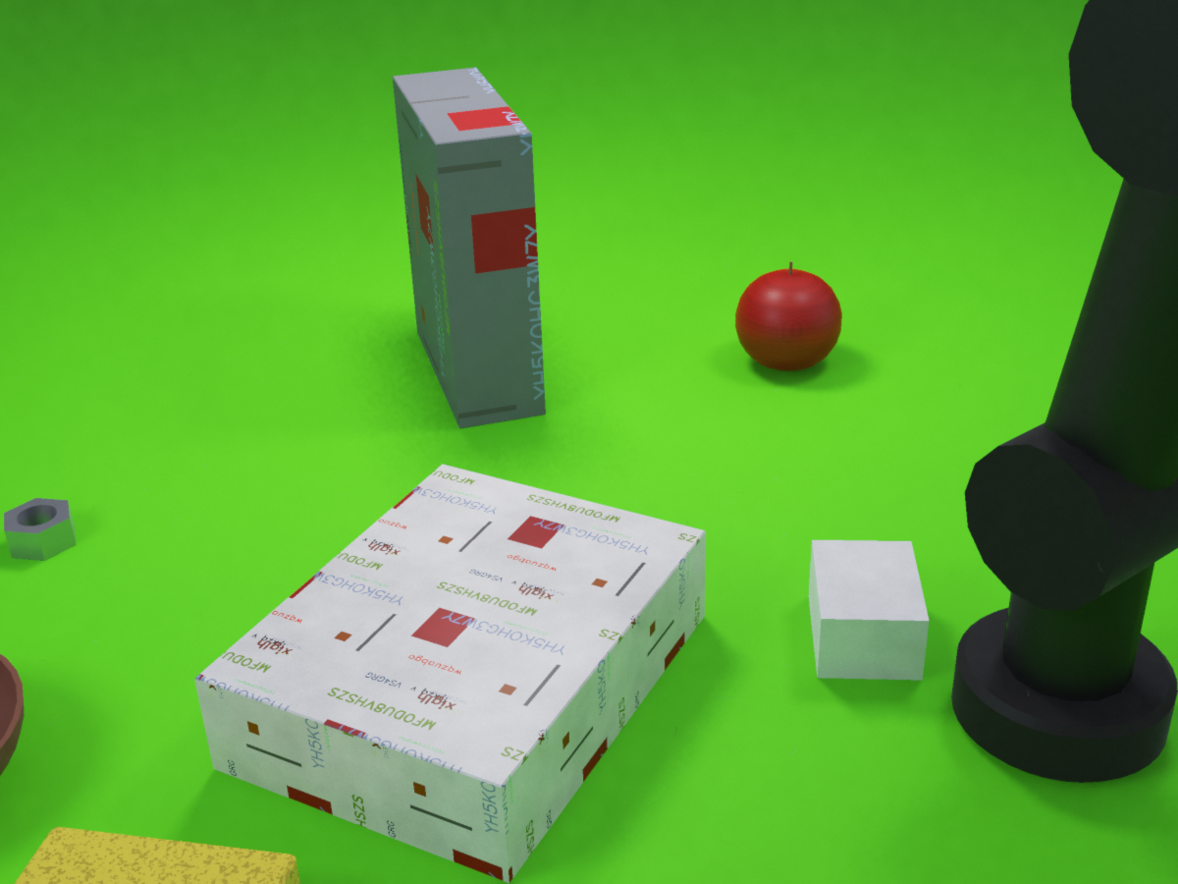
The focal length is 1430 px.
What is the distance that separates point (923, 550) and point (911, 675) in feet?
0.409

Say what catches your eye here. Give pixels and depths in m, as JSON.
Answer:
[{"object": "box", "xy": [458, 665], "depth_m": 0.689}, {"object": "block", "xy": [867, 610], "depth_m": 0.751}]

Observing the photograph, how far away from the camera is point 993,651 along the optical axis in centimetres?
72.5

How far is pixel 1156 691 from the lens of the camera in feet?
2.278

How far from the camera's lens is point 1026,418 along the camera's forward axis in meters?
1.002

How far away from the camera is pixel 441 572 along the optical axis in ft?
2.485

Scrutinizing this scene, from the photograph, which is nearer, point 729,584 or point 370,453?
point 729,584

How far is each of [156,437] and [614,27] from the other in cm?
118.8

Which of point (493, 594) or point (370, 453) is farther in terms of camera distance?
point (370, 453)

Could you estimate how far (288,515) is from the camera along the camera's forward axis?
92.1 cm

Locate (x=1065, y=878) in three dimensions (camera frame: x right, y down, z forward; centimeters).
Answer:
(21.3, 19.5, 64.0)

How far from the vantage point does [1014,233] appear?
1.299m

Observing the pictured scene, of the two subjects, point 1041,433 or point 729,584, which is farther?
point 729,584

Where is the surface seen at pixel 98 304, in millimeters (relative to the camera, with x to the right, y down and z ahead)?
(-417, -117, 1219)

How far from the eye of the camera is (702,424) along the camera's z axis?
1.008 metres

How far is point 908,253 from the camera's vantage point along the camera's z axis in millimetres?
1264

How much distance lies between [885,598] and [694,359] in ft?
1.231

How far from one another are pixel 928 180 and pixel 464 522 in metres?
0.807
